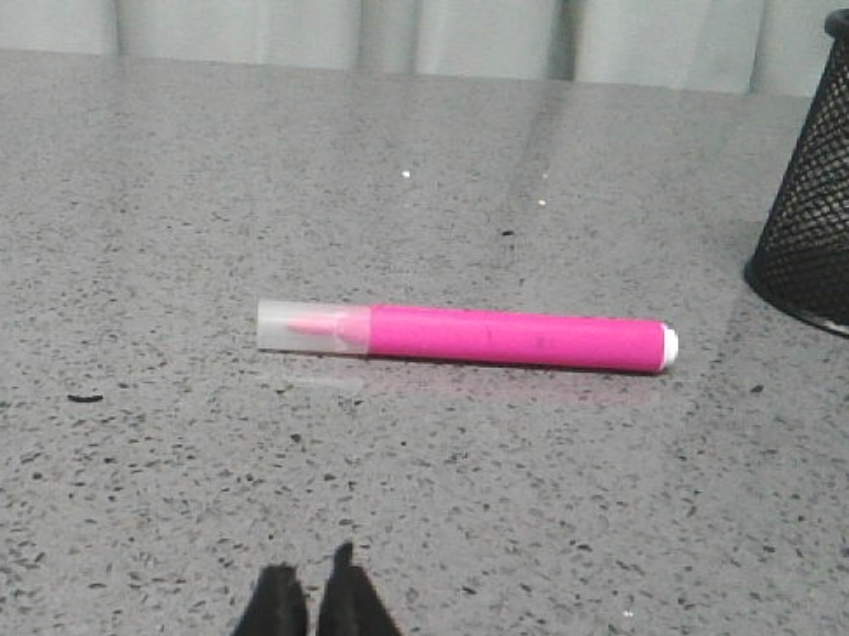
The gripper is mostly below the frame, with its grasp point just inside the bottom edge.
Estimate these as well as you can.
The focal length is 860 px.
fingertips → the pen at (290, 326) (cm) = 16.0
